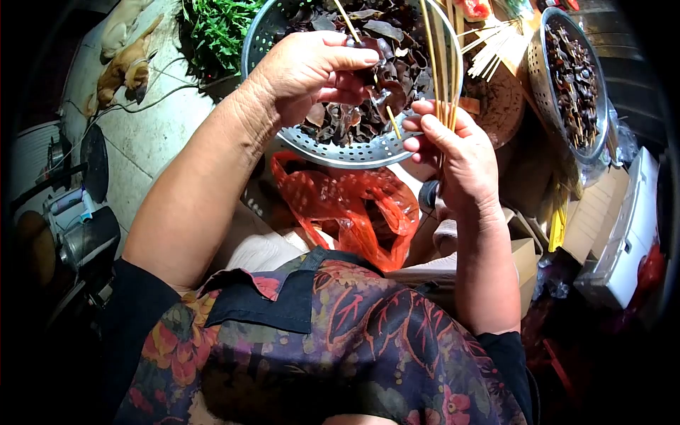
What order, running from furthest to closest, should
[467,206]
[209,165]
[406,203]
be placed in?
[406,203]
[467,206]
[209,165]

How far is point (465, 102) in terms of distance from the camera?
55.8 centimetres

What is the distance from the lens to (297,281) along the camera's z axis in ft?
0.622

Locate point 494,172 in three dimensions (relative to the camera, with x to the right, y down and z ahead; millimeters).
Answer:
(147, -30, 172)

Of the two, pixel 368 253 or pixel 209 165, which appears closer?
pixel 209 165

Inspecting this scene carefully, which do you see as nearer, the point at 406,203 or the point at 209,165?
the point at 209,165

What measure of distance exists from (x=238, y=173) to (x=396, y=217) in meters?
0.374

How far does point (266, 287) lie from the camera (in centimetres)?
17.4

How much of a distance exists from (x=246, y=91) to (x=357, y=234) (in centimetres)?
40.4

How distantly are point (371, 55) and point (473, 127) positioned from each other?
0.411 ft

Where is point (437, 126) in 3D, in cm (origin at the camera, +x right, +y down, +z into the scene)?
(9.6, -7.9, 19.7)

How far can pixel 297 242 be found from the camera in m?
0.486

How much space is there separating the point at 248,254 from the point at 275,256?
0.071 m

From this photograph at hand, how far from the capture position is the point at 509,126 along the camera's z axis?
44.7cm

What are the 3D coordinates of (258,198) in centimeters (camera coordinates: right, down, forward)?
(-26.1, -1.8, 64.8)

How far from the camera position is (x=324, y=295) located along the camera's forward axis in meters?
0.169

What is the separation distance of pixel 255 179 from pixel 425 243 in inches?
23.90

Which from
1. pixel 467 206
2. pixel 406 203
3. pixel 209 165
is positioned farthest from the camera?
pixel 406 203

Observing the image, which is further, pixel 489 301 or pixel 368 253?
pixel 368 253

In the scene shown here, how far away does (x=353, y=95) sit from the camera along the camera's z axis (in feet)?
0.678

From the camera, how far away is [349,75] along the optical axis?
0.633 ft

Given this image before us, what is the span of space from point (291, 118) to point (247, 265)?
0.230 metres

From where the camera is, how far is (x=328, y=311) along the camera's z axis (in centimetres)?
15.9
